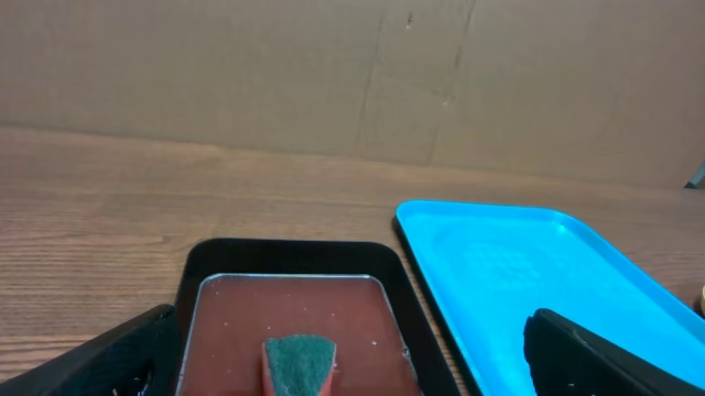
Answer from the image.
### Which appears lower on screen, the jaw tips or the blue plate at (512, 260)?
In the shot, the jaw tips appear lower than the blue plate at (512, 260).

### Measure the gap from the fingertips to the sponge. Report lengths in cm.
About 17 centimetres.

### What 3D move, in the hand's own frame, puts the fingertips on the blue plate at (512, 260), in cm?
Shift 20 centimetres right, 19 centimetres down and 29 centimetres forward.

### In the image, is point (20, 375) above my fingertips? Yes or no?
No.

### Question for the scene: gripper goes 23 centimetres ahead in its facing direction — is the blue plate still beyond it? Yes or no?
Yes

